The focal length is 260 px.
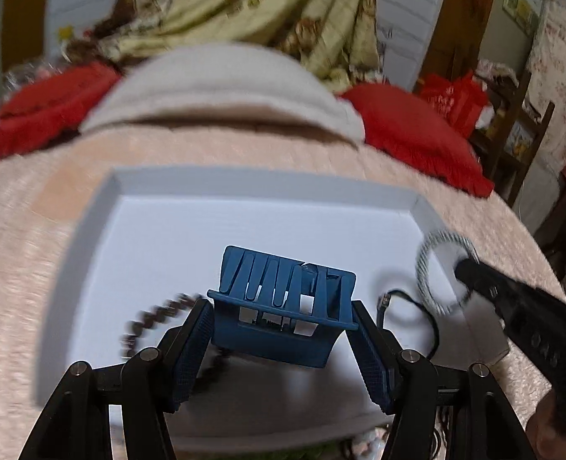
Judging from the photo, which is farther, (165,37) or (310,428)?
(165,37)

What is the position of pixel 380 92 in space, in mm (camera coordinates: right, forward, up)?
(209, 468, 297)

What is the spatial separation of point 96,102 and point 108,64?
43.5cm

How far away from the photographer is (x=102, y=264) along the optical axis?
0.161 m

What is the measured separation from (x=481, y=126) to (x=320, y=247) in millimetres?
1191

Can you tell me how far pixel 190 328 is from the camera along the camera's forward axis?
0.087 meters

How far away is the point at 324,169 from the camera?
1.046 ft

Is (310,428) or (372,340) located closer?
(372,340)

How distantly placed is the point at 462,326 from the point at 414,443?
0.206 m

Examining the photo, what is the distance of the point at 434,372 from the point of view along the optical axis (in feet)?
0.200

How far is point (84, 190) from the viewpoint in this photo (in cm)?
21.1

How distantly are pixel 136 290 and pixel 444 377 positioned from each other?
18.2cm

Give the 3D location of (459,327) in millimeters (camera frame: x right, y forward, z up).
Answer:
(165, 185, -87)

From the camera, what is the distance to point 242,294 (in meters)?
0.099

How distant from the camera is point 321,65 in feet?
2.615

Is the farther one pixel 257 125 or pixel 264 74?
pixel 257 125

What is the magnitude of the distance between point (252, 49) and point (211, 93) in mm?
139

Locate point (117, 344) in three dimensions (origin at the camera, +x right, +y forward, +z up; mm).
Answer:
(-104, 125, -70)

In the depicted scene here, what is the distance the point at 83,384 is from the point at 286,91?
1.214ft

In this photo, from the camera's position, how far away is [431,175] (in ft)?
1.311

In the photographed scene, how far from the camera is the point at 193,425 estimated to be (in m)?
0.104

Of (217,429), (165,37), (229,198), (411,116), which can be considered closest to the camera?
(217,429)

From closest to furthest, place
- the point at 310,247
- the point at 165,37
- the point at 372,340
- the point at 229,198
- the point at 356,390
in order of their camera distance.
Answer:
1. the point at 372,340
2. the point at 356,390
3. the point at 310,247
4. the point at 229,198
5. the point at 165,37
